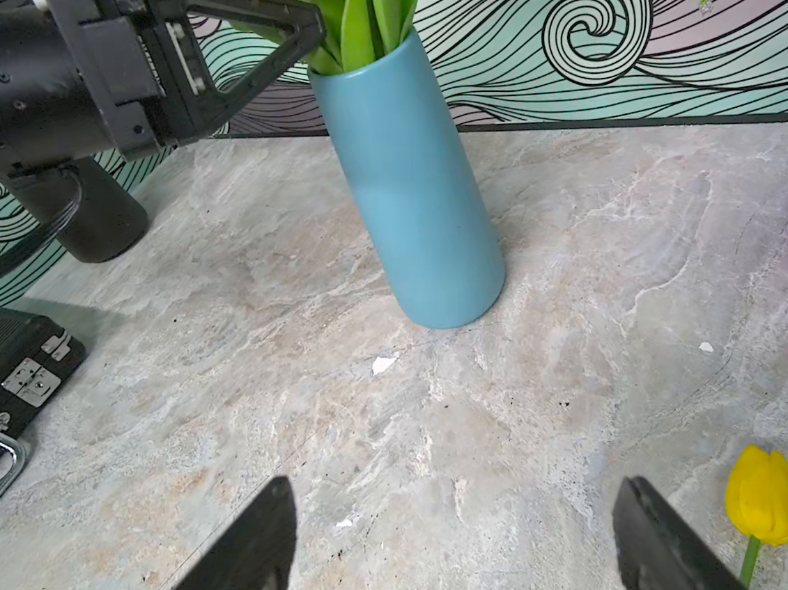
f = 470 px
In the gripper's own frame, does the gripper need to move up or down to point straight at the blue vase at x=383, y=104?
up
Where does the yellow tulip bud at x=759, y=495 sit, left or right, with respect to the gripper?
right
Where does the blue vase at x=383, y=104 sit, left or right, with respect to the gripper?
left
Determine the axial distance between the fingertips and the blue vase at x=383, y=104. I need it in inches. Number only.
8.4
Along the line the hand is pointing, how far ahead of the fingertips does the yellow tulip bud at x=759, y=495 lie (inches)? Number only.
4.2
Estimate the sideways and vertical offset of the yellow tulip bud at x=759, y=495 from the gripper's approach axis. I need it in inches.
6.5 right; 5.6 down
